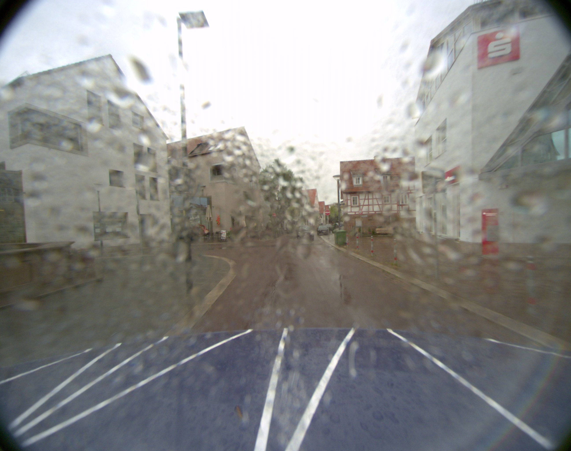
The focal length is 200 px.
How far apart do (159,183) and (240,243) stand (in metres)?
10.9

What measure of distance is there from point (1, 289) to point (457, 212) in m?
15.3

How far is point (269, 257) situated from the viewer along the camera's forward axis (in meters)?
10.3

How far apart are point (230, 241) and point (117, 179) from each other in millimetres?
11063

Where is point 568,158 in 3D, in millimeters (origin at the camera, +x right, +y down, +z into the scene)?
(8294, -2055, 5907)

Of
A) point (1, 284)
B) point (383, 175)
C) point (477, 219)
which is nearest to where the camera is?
point (1, 284)

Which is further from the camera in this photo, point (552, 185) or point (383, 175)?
point (383, 175)

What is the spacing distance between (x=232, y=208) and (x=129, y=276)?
20607 millimetres

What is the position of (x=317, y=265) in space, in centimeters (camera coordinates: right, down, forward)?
(129, 156, 835)

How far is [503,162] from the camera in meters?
7.21

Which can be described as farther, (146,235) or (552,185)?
(146,235)

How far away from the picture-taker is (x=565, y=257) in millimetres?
7150

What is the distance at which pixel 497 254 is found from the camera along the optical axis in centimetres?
771

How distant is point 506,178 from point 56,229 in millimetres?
24723

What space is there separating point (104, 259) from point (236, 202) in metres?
17.8

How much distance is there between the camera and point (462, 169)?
28.6 feet

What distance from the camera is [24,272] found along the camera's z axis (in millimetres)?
4659

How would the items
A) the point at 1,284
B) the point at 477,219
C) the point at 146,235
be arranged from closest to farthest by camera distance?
the point at 1,284, the point at 477,219, the point at 146,235

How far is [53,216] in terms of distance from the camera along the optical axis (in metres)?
13.7

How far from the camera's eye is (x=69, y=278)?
6.51m

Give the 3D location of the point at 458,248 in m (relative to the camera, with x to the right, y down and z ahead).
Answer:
(7.82, 0.95, 9.11)

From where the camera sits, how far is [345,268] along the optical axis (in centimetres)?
755

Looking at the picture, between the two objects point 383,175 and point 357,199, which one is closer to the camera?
point 383,175
